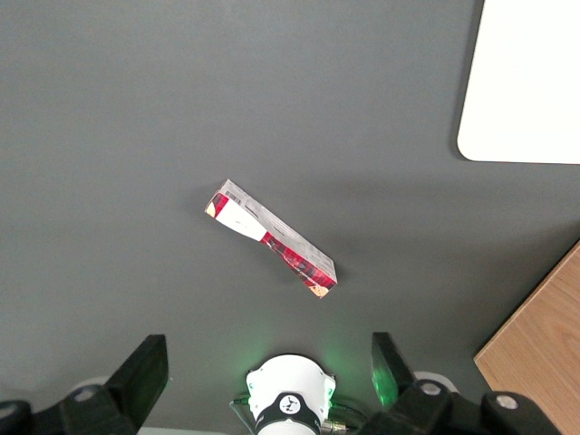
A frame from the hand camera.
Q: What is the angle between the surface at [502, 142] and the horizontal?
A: 0°
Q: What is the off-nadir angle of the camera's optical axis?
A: 23°
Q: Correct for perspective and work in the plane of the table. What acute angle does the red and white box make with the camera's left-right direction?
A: 40°
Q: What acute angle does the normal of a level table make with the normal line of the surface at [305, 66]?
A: 0°
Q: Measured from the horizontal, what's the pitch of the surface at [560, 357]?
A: 89°
